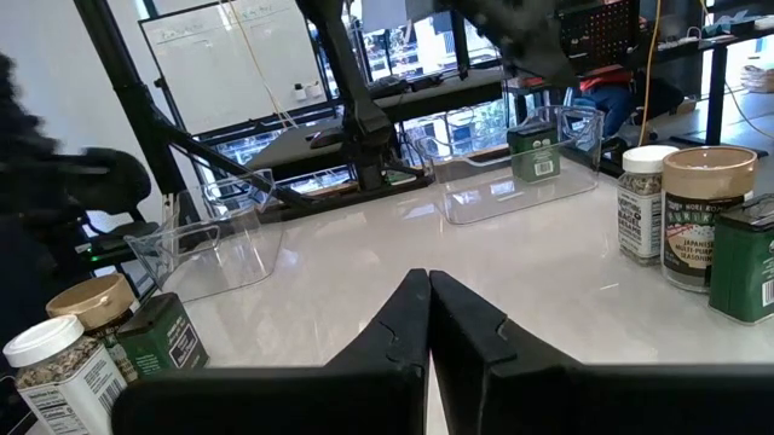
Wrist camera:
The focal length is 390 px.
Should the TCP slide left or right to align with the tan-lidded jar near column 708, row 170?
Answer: Right.
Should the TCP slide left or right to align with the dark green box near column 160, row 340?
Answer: Left.
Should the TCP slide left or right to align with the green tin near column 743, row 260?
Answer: Right.
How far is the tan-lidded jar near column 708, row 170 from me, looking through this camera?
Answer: 28.6 centimetres.
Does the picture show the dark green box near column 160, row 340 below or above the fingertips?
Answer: Below.
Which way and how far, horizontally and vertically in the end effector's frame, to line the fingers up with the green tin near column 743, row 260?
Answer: 23.6 centimetres right, then 6.7 centimetres down.
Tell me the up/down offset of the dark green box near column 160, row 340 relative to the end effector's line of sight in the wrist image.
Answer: 15.0 centimetres down.
